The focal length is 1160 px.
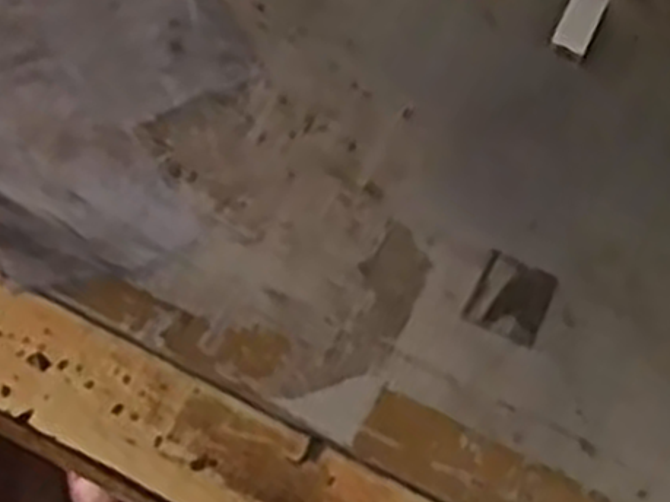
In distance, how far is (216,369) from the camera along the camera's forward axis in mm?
341

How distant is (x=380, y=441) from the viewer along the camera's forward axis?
33.4 centimetres

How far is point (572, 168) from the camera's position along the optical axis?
1.236 feet

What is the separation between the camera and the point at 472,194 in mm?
371

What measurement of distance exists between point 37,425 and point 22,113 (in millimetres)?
99

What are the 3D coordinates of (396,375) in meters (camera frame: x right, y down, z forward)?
(0.018, 0.036, 0.342)

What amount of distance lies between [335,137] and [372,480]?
0.110 meters

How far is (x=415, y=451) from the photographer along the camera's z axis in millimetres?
333

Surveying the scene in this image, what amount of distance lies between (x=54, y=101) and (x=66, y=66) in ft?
0.048

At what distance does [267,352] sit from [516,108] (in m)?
0.118

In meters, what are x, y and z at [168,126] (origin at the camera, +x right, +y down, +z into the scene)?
(-0.053, -0.040, 0.372)

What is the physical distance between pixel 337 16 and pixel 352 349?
12.1 centimetres

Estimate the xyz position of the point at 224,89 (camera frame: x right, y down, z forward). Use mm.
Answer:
(-36, -53, 380)

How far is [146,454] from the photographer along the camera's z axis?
333 millimetres

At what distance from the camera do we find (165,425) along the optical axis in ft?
1.106

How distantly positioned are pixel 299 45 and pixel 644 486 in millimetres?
177

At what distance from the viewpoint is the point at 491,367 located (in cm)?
34.5

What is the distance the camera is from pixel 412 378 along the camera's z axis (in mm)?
342
